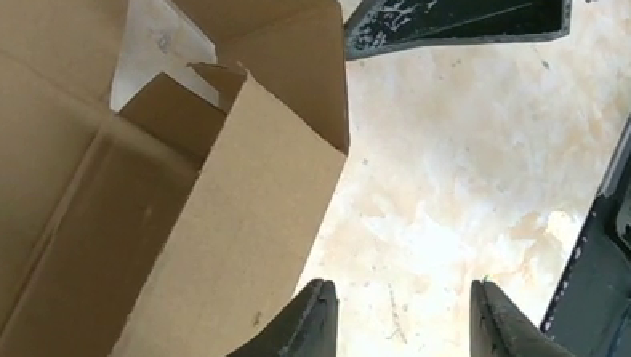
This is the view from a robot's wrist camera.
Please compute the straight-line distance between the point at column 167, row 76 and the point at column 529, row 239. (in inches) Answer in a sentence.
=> The point at column 167, row 76 and the point at column 529, row 239 sit about 9.3 inches from each other.
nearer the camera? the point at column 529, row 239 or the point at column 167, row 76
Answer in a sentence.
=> In this photo, of the point at column 529, row 239 and the point at column 167, row 76, the one closer to the camera is the point at column 167, row 76.
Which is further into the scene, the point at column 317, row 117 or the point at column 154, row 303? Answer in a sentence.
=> Of the point at column 317, row 117 and the point at column 154, row 303, the more remote from the camera is the point at column 317, row 117.
